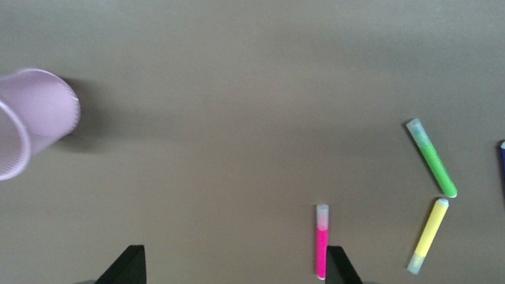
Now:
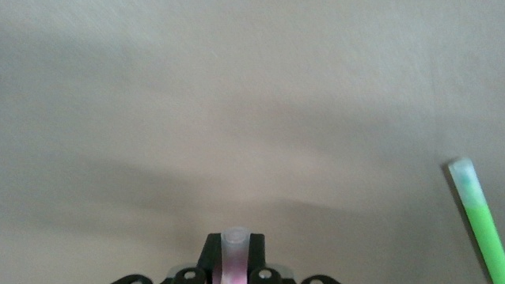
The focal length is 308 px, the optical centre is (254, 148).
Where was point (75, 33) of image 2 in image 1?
[178, 78]
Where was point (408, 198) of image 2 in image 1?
[384, 145]
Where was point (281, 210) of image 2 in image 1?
[307, 162]
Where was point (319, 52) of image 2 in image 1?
[321, 69]
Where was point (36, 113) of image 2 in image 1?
[158, 126]
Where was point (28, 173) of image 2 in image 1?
[156, 161]
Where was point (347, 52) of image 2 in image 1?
[338, 66]
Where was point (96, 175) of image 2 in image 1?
[196, 156]
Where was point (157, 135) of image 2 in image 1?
[230, 129]
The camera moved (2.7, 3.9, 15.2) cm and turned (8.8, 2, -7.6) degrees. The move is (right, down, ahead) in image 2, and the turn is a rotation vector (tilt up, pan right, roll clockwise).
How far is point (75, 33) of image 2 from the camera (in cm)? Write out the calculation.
In image 1: (178, 78)
Lens distortion: small
With the camera's turn undone = (178, 78) rotated by (-8.8, -2, 7.6) degrees = (175, 116)
Shift in x = 175 - 75 = 100 px
Pixels from centre = 175 - 254 = -79 px
Depth = (focal length * move right - pixels from centre * move ahead) / shift = (308 * 2.7 - (-79) * 15.2) / 100 = (831.6 - (-1200.8)) / 100 = 2032.4 / 100 = 20.3 cm
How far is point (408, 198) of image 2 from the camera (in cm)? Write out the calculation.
In image 1: (384, 145)
Lens distortion: small
With the camera's turn undone = (384, 145) rotated by (-8.8, -2, 7.6) degrees = (369, 209)
Shift in x = 369 - 408 = -39 px
Pixels from centre = 369 - 254 = 115 px
Depth = (focal length * move right - pixels from centre * move ahead) / shift = (308 * 2.7 - 115 * 15.2) / (-39) = (831.6 - 1748) / (-39) = -916.4 / (-39) = 23.5 cm
